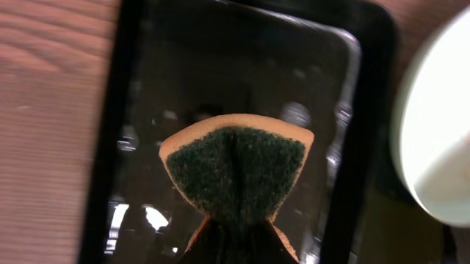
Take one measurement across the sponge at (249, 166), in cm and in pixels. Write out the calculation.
Real size ≈ 4.0 cm
Edges: (203, 121), (283, 199)
Apparent size = sqrt((283 - 203)^2 + (199 - 121)^2) = 112 px
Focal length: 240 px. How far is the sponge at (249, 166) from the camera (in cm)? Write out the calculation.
Distance = focal length * real size / apparent size = 240 * 4.0 / 112 = 8.6 cm
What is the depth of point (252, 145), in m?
0.082
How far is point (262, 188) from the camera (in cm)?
7.8
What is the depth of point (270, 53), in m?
0.189
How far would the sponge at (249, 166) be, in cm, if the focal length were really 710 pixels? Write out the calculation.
Distance = focal length * real size / apparent size = 710 * 4.0 / 112 = 25.4 cm
